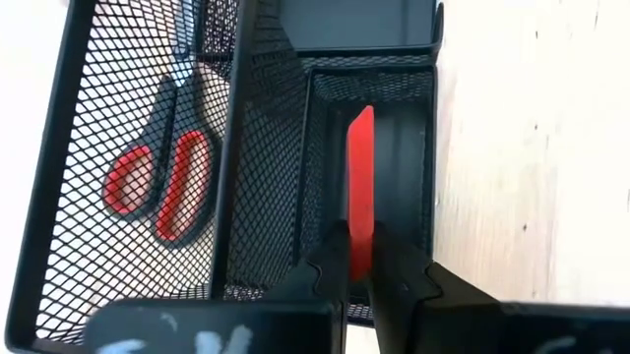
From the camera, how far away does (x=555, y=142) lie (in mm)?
145

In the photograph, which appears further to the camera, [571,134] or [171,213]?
[171,213]

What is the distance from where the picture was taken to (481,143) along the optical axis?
6.01 inches

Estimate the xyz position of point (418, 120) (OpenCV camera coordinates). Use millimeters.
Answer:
(50, -30, 159)

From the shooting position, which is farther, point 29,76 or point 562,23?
point 29,76

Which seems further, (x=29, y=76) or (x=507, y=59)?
(x=29, y=76)

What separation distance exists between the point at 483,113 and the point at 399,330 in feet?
0.415

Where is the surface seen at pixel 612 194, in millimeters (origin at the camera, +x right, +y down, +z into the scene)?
(128, 6, 137)

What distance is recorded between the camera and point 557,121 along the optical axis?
0.480 feet

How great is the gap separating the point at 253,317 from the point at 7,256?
267 mm

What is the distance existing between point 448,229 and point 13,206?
276 millimetres

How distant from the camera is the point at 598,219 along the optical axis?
137mm

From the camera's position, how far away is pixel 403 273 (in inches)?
2.67

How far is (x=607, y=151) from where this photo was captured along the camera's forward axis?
0.140 metres

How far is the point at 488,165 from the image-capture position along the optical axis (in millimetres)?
150

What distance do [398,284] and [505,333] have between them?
0.032m

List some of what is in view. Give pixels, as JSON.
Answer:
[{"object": "thin red stick", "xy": [361, 177]}, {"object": "mesh", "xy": [157, 182]}]

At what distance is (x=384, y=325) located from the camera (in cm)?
7.6
